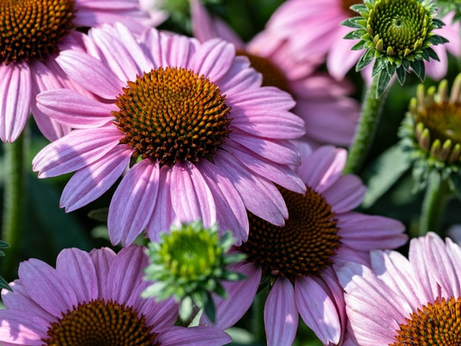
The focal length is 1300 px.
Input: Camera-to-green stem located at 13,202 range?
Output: The camera sees the green stem located at 13,202 at a depth of 42.1 centimetres.
